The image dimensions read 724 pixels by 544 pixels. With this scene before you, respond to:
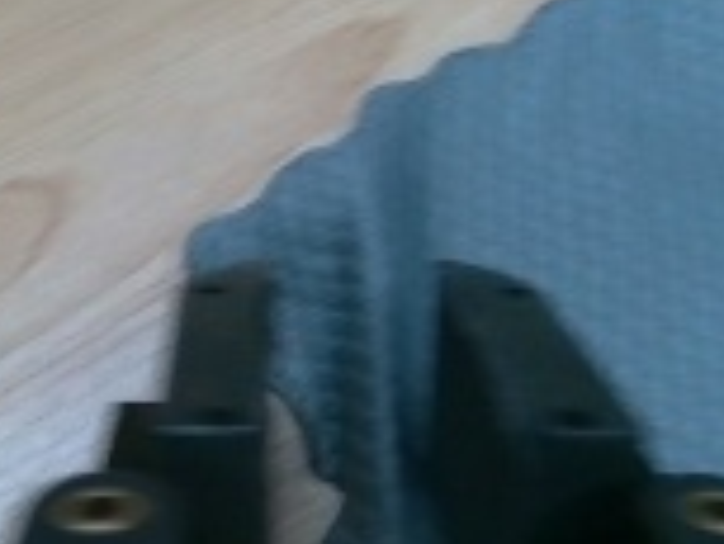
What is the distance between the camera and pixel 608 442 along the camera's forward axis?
7.4 centimetres

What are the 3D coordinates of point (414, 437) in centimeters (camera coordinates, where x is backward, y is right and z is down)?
(-9.7, 0.5, 1.6)

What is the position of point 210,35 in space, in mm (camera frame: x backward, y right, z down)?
(-140, -21, -33)

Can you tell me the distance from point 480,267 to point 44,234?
57 millimetres

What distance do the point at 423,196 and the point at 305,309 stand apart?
0.020 m

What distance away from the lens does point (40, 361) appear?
0.118 meters

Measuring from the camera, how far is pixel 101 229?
4.97 inches

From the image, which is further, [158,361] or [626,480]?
[158,361]

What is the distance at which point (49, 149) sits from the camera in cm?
13.2

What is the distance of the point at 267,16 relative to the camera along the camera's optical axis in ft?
0.467

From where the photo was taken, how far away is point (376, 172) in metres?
0.113

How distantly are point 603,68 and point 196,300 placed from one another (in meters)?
0.059

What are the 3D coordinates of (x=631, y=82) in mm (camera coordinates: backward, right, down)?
(-121, 30, -21)

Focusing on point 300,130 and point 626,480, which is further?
point 300,130

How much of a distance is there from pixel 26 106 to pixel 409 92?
5.2cm

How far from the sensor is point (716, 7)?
0.421 ft

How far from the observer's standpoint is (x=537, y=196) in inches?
4.38

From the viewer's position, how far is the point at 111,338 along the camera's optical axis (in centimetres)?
12.0

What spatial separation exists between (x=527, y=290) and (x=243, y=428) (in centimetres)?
3.3

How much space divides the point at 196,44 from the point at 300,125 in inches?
0.79
